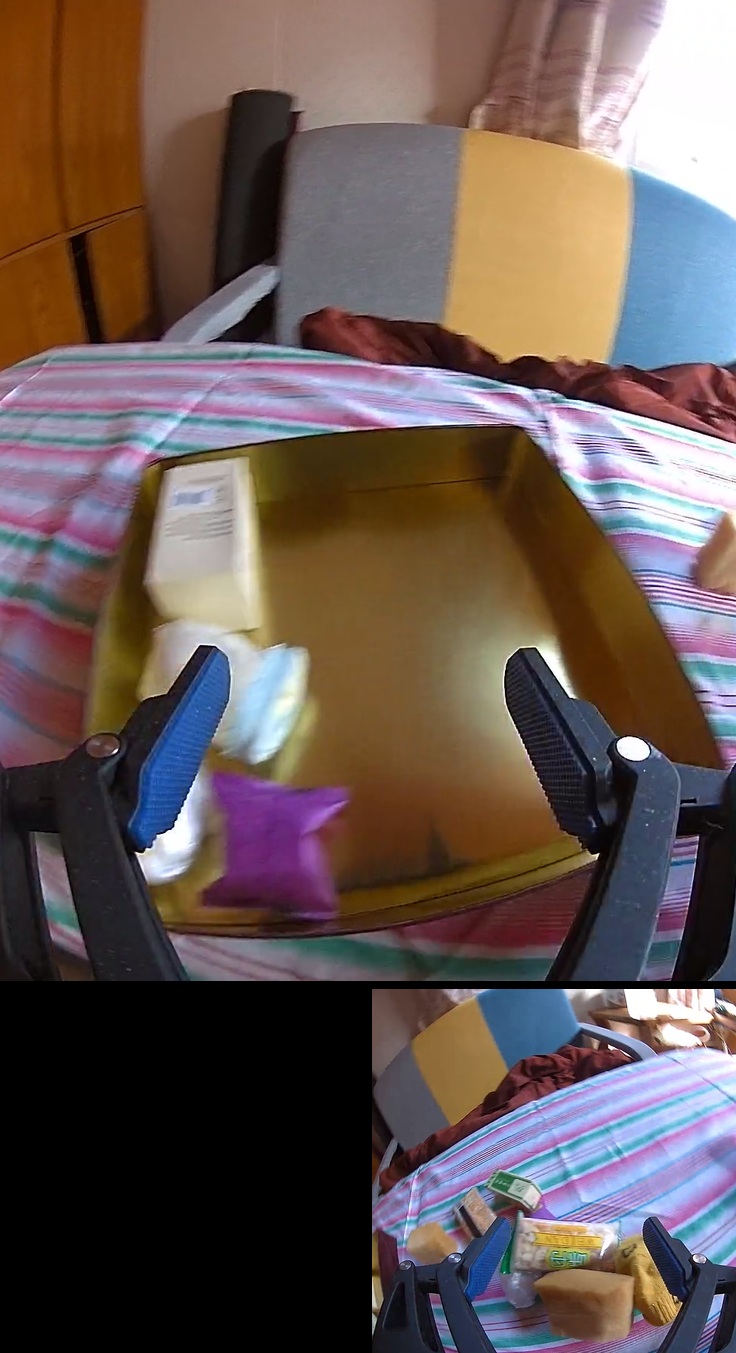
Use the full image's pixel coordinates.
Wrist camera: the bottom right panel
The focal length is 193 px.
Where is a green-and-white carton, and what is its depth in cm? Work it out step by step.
Position in the image: (515, 1187)
Endpoints: (509, 1198), (521, 1177)
Span in pixels = sqrt((521 - 509)^2 + (1198 - 1177)^2) = 24 px
Real span ≈ 2.9 cm
Depth = focal length * real span / span in pixels = 193 * 2.9 / 24 = 23.3 cm
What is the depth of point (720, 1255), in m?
0.138
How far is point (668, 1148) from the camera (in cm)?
23.4
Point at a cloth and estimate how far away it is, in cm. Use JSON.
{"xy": [643, 1121], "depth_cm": 27.4}
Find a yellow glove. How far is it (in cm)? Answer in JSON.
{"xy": [649, 1284], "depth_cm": 11.1}
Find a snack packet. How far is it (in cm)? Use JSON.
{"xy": [565, 1248], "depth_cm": 15.4}
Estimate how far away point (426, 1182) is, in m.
0.324
